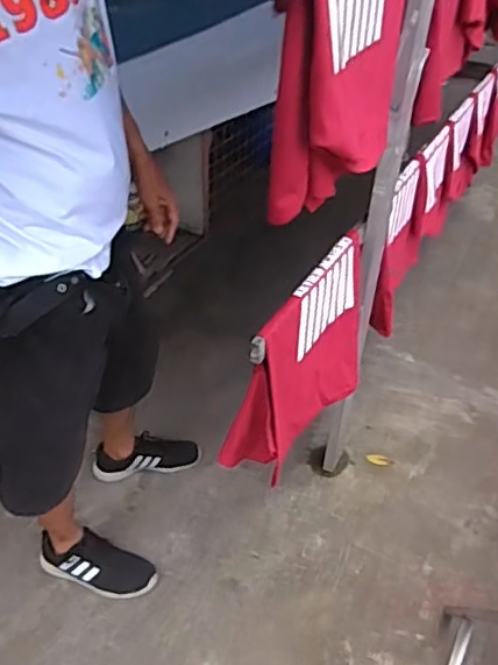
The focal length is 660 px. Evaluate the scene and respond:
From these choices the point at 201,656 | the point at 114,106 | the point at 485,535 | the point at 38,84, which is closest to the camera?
the point at 38,84

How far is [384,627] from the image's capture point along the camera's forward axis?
1.392 m

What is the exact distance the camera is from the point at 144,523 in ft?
5.199

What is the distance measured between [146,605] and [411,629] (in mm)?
571

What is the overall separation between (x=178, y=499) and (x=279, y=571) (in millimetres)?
318

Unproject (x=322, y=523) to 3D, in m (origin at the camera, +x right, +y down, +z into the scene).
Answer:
(0.179, 0.463, 1.592)

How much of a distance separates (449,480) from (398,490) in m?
0.151

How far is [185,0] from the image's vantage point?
210.8cm

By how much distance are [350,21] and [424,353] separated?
4.610 ft

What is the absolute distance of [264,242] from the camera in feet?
7.850

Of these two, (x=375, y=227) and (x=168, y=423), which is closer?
(x=375, y=227)

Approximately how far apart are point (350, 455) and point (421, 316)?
2.291 feet

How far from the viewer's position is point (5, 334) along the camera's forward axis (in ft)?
3.089

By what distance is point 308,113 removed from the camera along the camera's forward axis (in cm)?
85.4

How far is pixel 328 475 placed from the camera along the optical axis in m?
1.710

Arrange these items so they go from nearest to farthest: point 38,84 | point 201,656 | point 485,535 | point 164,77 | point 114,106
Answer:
point 38,84
point 114,106
point 201,656
point 485,535
point 164,77

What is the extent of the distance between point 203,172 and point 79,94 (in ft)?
4.675

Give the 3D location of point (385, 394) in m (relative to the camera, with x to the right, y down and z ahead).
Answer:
(0.392, 0.178, 1.906)

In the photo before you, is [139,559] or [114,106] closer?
[114,106]

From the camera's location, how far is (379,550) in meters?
1.539

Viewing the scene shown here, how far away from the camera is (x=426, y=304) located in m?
2.305

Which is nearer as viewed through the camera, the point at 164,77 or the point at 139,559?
the point at 139,559

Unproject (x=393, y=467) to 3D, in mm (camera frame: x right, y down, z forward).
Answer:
(380, 355, 1736)
